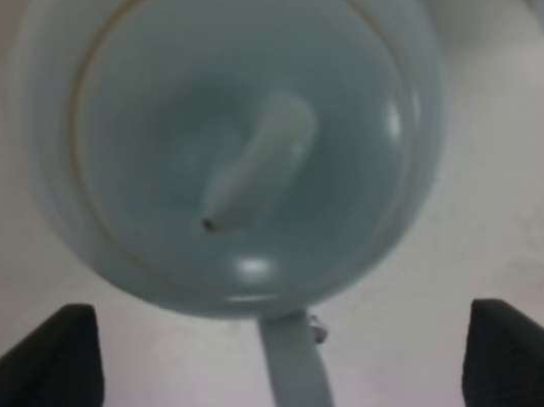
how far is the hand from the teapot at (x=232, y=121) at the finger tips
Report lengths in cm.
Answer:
Approximately 5.8 centimetres.
